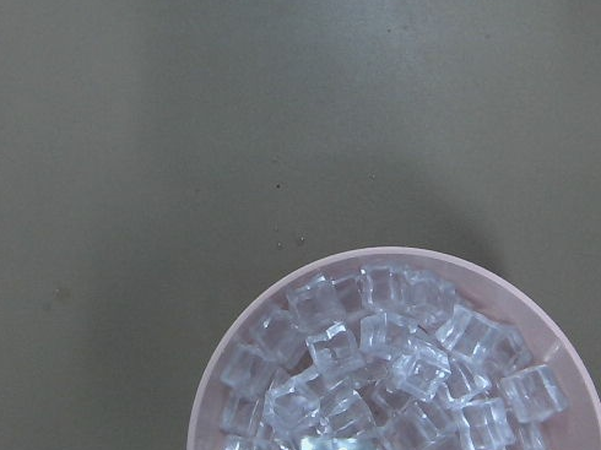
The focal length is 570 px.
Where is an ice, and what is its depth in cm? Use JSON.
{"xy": [531, 391], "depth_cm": 29.7}
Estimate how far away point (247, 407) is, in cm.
30.8
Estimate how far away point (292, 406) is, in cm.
31.2
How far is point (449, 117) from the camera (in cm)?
38.1
